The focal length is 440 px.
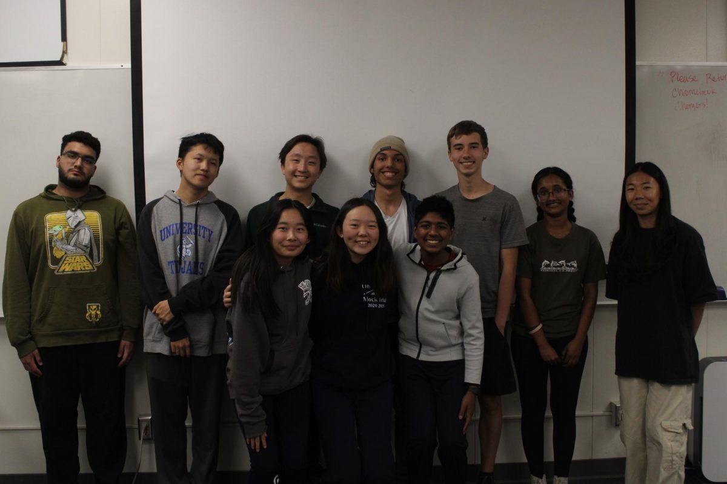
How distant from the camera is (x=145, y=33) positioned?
2.22 metres

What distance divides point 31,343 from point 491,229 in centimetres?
218

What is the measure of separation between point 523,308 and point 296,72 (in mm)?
1634

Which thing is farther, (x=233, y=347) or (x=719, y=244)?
(x=719, y=244)

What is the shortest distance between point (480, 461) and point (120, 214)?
87.1 inches

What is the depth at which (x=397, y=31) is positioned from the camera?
2.28m

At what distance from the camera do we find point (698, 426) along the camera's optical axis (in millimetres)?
2375

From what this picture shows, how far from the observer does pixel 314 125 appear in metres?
2.30

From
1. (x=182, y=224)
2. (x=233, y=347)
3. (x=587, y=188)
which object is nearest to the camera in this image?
(x=233, y=347)

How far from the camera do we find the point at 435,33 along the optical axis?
2.29 meters

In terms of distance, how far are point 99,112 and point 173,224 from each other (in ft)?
2.72

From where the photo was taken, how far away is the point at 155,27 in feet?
7.28

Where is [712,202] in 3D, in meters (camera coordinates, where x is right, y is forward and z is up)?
(1.92, 2.44, 0.22)

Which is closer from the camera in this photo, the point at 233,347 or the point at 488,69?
the point at 233,347

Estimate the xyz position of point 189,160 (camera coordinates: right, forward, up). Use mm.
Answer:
(-790, 2010, 368)

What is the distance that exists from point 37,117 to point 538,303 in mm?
2687

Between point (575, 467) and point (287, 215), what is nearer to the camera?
point (287, 215)

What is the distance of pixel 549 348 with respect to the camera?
2.09 meters

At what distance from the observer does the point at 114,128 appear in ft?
7.54

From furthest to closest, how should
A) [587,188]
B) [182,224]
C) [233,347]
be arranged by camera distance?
[587,188] > [182,224] > [233,347]

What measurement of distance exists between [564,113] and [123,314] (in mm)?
2454

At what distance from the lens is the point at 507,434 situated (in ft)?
7.86

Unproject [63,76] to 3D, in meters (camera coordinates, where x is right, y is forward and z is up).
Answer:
(-1.54, 2.27, 0.85)
